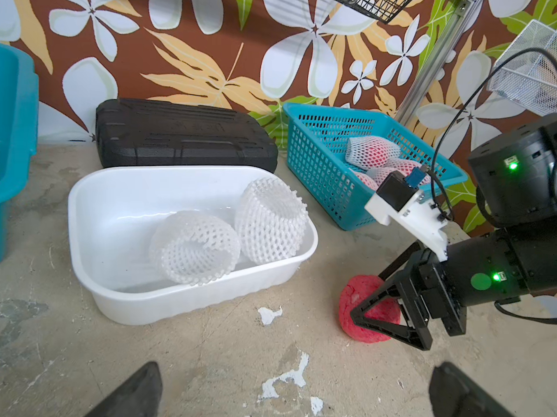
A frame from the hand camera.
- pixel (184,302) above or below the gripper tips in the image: above
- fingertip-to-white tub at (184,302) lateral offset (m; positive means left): 0.107
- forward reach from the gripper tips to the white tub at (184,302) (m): 0.137
